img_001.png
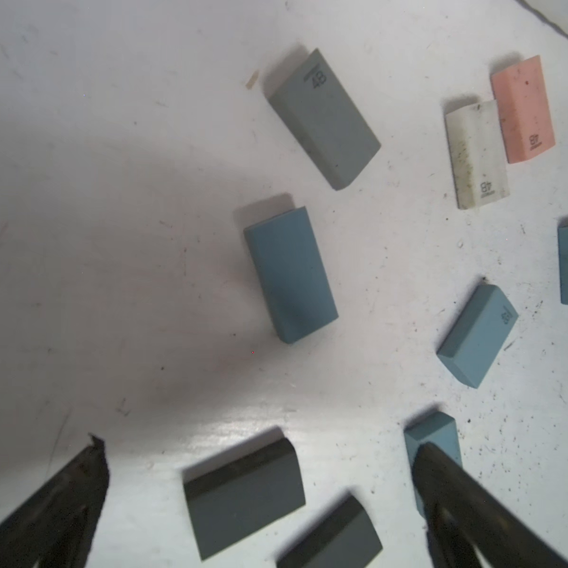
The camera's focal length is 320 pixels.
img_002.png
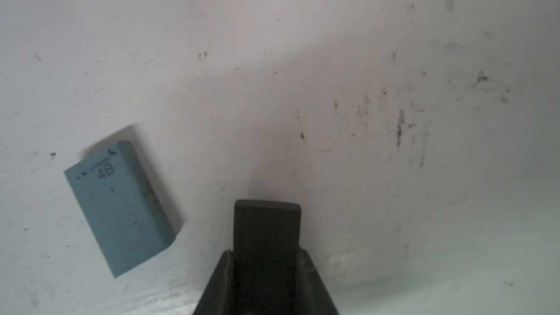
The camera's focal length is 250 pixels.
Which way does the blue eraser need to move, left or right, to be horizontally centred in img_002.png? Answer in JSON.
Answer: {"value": "right"}
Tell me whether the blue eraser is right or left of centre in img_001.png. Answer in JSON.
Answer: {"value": "right"}
